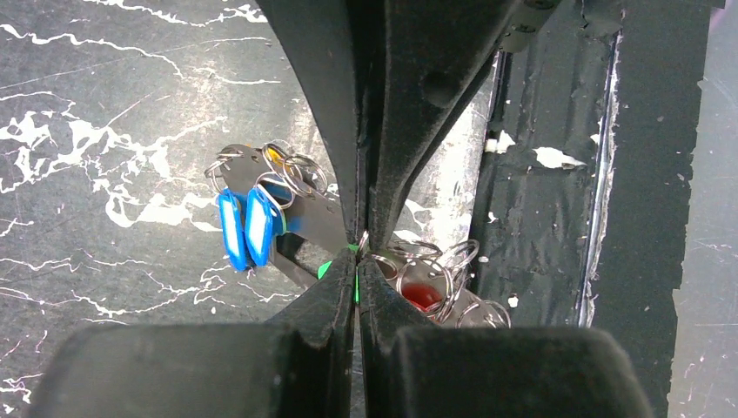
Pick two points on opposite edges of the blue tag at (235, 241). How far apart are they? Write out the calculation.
Real size ≈ 4.3 cm
Endpoints: (225, 189), (242, 270)
Size in pixels = sqrt((242 - 225)^2 + (270 - 189)^2) = 83 px
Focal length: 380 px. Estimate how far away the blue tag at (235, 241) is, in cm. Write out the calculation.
Depth = focal length * real size / size in pixels = 380 * 4.3 / 83 = 19.7 cm
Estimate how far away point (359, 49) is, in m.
0.07
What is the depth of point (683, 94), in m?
0.23
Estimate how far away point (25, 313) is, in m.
0.22
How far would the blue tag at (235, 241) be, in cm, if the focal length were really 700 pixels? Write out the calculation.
Depth = focal length * real size / size in pixels = 700 * 4.3 / 83 = 36.3 cm
